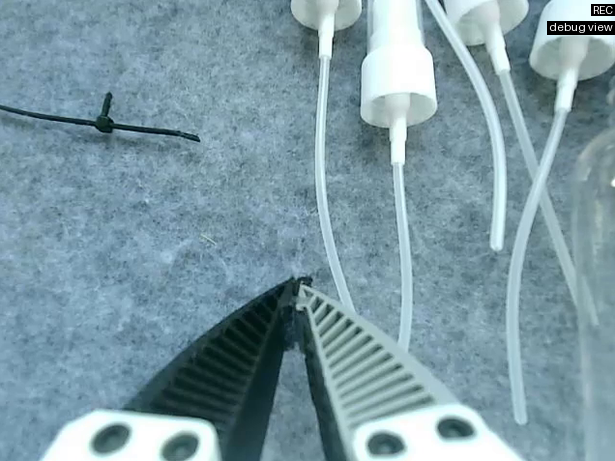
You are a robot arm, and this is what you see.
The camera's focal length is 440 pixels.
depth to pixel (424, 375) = 9 cm
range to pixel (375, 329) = 11 cm
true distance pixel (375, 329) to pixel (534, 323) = 6 cm
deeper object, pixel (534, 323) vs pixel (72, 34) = pixel (72, 34)
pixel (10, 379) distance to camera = 14 cm
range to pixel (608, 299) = 13 cm
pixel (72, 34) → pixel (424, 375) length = 17 cm
